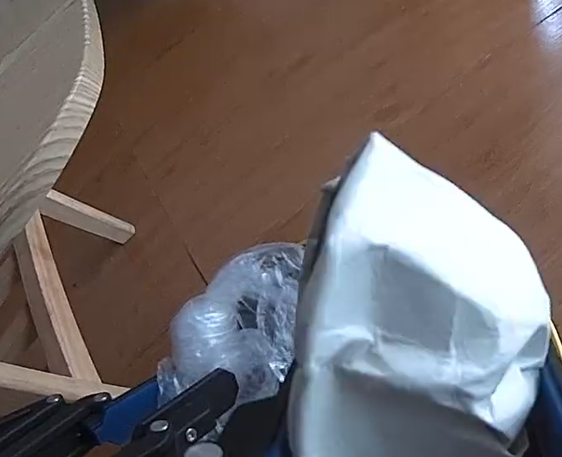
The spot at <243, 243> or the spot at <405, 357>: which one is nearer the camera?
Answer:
the spot at <405, 357>
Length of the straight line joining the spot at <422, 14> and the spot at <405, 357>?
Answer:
~867 mm
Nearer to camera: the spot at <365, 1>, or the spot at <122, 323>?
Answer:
the spot at <122, 323>
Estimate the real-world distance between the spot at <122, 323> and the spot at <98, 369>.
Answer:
~80 mm
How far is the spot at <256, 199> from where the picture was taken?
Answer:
~746 mm
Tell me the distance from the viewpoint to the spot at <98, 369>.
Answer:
~721 mm
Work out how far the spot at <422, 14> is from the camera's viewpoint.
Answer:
~814 mm
